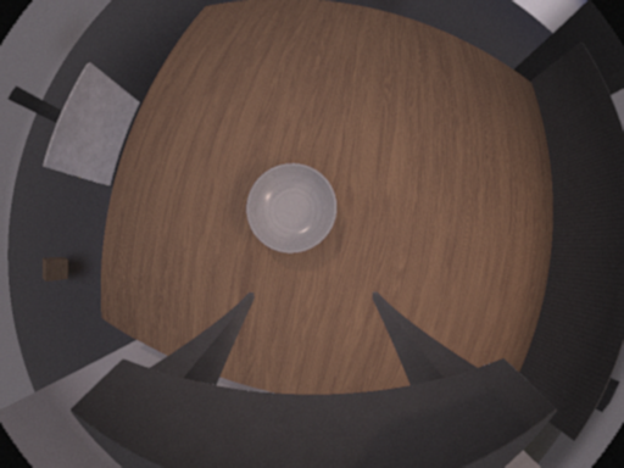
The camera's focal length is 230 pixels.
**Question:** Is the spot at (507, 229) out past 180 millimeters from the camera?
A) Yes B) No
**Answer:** A) Yes

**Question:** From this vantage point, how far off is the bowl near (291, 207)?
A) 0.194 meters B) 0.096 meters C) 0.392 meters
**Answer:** C) 0.392 meters

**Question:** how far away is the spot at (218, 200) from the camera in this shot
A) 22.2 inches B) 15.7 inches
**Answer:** B) 15.7 inches

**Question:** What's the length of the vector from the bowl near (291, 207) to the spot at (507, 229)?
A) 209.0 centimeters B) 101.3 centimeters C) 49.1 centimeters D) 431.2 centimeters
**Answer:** C) 49.1 centimeters

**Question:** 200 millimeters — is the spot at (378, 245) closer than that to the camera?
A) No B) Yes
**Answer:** A) No

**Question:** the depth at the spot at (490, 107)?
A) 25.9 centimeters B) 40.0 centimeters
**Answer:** B) 40.0 centimeters

